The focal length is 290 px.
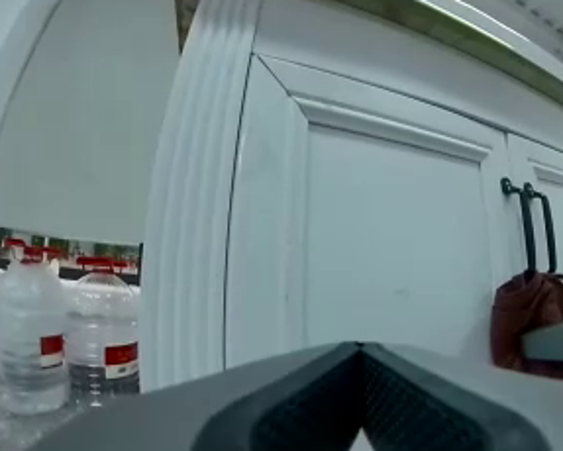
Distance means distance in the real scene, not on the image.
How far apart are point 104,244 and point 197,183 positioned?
4.890 feet

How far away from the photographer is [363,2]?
23.8cm

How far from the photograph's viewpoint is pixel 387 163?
232 mm

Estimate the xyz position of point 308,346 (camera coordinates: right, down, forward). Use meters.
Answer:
(0.016, 0.082, 0.196)

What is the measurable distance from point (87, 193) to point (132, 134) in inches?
14.53

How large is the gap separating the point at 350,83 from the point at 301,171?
0.308 feet

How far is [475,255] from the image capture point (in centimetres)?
23.8

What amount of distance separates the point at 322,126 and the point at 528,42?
34.8cm

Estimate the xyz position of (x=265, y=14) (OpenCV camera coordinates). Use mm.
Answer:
(-21, -180, 223)

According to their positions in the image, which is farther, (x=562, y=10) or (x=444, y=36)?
(x=562, y=10)

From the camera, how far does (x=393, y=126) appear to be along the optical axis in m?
0.23

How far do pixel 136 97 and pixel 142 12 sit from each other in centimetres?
58.3

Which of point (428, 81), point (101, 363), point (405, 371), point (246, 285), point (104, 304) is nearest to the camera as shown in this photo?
point (405, 371)

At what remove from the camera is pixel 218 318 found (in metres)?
0.18

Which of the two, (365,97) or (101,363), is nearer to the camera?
(365,97)

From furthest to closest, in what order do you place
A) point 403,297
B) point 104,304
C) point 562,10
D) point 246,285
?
point 562,10 > point 104,304 > point 403,297 > point 246,285

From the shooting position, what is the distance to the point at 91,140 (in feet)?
4.71

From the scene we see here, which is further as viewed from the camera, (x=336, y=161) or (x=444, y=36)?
(x=444, y=36)

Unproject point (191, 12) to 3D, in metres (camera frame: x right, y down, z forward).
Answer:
(-0.106, -0.221, 0.273)

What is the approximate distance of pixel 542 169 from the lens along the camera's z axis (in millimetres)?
275

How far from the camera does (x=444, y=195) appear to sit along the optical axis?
0.791 ft

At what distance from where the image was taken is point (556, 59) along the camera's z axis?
0.921 ft

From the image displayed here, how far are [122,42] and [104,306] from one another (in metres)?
1.44
